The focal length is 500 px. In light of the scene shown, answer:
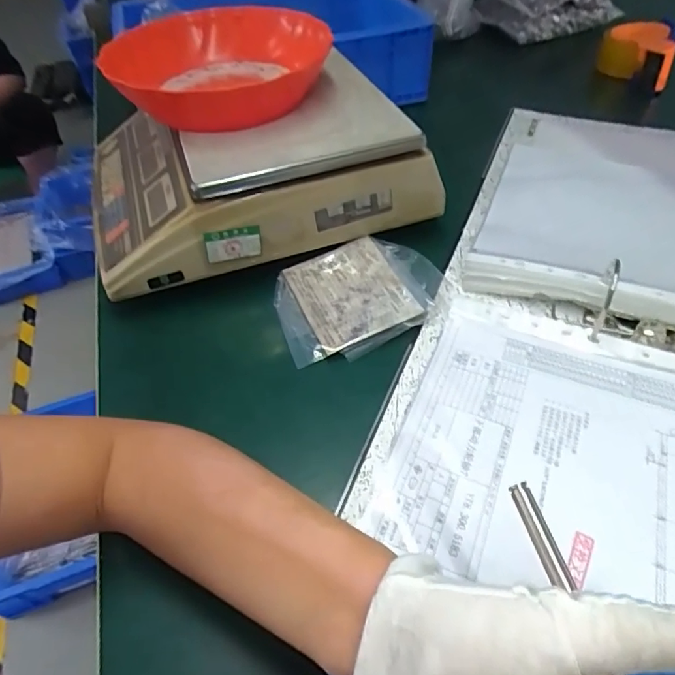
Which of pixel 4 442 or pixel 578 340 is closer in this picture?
pixel 4 442

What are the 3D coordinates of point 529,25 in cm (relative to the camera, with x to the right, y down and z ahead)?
(30.6, -49.8, 77.7)

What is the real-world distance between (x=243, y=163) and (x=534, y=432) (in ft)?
0.979

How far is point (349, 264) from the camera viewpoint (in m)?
0.463

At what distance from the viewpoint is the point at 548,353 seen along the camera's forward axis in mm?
392

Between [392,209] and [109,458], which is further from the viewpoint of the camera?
[392,209]

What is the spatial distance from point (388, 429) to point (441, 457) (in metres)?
0.044

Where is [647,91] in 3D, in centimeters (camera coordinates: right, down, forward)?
(42.7, -33.9, 66.9)

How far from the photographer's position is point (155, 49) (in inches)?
18.74

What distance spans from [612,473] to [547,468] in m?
0.040

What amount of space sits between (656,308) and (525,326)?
0.326ft

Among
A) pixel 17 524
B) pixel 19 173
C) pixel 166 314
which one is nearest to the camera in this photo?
pixel 17 524

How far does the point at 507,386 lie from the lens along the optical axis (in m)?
0.377

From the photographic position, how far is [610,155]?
1.793 ft

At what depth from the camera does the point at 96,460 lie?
27.5cm

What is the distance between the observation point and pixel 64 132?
156.3 cm

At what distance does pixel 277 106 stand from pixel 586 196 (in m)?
0.311

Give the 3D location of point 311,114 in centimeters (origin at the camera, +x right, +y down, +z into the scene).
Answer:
(-2.4, -20.6, 45.7)

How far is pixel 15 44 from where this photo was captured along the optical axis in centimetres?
176.4

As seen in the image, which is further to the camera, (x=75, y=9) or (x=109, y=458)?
(x=75, y=9)

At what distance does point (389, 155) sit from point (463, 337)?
170 mm

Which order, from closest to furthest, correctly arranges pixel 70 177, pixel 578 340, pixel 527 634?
pixel 527 634, pixel 578 340, pixel 70 177

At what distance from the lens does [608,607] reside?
16.4 centimetres
